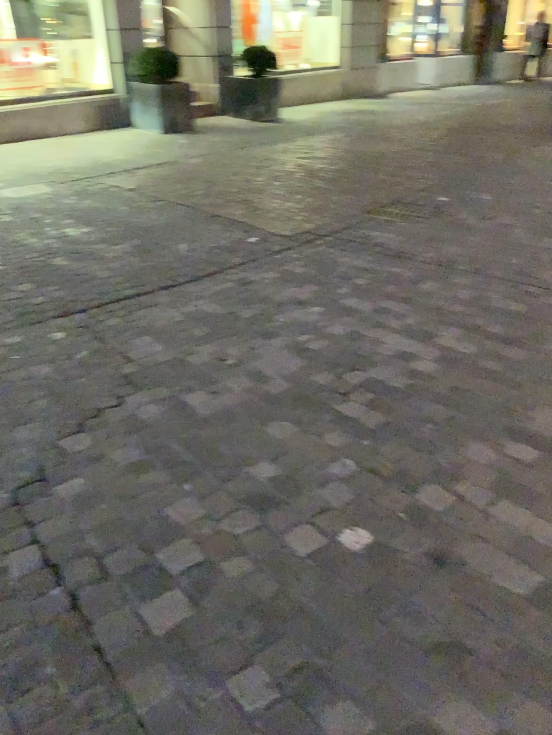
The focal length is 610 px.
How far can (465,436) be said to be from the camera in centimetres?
213

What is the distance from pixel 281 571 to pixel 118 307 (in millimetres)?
2027

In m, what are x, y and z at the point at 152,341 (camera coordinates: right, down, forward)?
(-0.58, -0.08, 2.87)

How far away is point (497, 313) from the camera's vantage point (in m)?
3.09

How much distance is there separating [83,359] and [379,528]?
159cm

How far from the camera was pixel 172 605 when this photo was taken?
151 centimetres

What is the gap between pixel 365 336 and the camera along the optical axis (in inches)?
113

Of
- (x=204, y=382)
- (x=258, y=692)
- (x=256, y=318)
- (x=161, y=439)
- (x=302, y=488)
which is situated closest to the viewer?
(x=258, y=692)

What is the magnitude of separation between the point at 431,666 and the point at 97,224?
13.0 feet

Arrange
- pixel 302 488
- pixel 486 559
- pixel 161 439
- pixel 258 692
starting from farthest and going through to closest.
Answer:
pixel 161 439
pixel 302 488
pixel 486 559
pixel 258 692

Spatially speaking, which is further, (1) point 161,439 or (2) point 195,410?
(2) point 195,410

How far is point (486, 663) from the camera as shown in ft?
4.45

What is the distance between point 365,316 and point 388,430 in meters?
1.04

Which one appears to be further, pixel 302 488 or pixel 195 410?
pixel 195 410

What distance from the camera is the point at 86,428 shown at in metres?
2.23

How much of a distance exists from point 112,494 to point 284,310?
1.55m

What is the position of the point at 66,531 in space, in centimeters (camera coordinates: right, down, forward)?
(-60, 50, 176)

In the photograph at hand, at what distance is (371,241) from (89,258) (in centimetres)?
189

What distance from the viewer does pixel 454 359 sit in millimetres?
2648

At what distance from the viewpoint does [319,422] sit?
2238mm

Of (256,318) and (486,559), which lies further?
(256,318)

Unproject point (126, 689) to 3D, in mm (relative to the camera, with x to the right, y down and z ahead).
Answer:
(-321, 714, 1320)

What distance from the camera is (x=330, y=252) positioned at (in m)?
4.02
